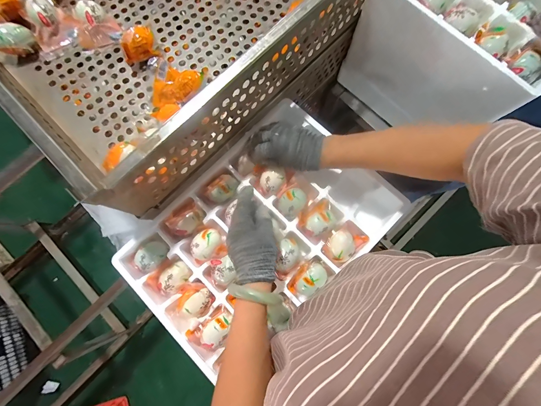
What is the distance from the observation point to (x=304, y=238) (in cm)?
43.7

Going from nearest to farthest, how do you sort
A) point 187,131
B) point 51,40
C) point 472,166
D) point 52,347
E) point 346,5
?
point 472,166 < point 187,131 < point 346,5 < point 51,40 < point 52,347

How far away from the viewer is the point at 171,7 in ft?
1.676

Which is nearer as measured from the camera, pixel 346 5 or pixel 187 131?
pixel 187 131

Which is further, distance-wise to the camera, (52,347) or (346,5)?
(52,347)

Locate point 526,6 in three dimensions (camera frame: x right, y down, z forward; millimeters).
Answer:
(386, -295, 390)

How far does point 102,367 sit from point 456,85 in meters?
1.800

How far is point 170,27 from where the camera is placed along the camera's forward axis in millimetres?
500

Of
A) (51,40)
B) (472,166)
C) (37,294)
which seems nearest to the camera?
(472,166)

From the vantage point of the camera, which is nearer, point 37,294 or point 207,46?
point 207,46

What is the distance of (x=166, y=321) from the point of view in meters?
0.406

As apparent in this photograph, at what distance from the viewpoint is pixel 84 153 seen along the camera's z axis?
0.432m

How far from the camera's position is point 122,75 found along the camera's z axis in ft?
1.558

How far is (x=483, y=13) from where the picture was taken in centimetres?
39.6

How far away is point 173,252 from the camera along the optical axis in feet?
1.431

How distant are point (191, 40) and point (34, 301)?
149.5cm

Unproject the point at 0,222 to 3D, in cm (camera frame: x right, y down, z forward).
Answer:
(-119.8, 8.8, 115.4)

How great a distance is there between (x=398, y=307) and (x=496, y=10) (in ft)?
1.581

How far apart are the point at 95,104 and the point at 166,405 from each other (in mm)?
1535

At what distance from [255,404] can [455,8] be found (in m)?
0.620

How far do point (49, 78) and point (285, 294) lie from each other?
56.8cm

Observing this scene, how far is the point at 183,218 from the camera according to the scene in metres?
0.448

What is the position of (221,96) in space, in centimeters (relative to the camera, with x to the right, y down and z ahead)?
(-6.5, -14.0, 34.3)
